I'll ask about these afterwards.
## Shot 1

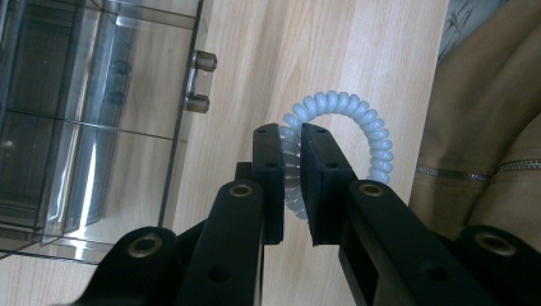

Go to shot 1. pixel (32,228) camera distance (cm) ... 24.1
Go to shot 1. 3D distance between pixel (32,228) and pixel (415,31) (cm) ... 38.0
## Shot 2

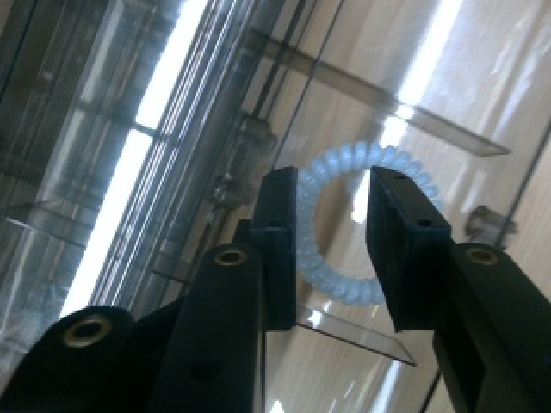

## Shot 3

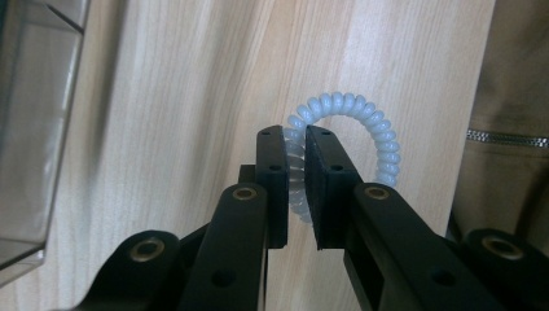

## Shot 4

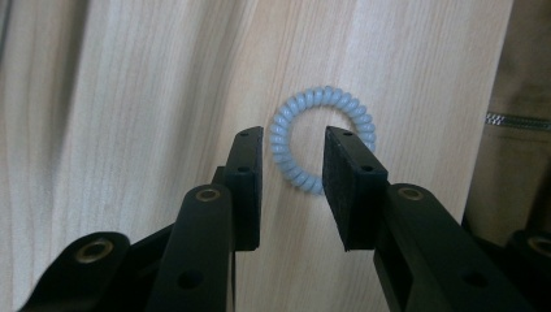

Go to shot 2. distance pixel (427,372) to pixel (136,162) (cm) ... 19.2
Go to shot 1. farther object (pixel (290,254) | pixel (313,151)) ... pixel (290,254)
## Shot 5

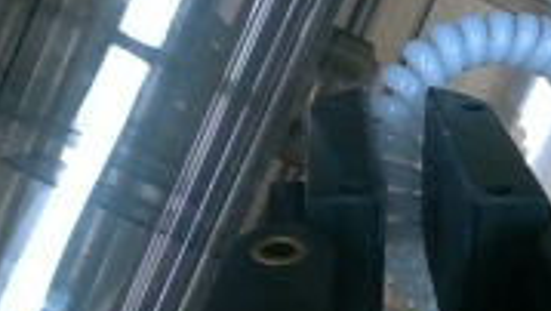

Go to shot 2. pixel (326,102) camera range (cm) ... 19.0
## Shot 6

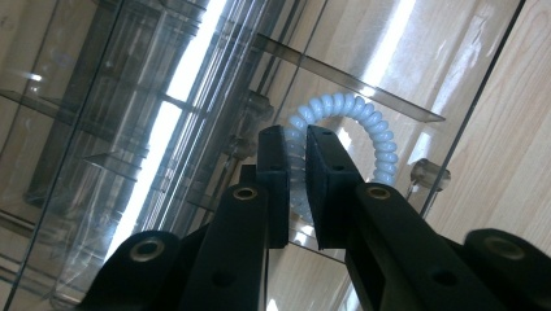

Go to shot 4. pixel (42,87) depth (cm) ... 13.4
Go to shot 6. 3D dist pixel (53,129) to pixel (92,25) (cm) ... 7.6
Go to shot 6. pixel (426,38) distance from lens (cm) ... 19.4
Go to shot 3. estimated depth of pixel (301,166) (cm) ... 12.2
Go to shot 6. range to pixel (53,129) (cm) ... 19.2
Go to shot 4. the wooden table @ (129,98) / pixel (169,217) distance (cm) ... 6.2
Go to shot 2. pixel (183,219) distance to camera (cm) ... 19.8
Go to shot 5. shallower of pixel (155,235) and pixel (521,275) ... pixel (521,275)
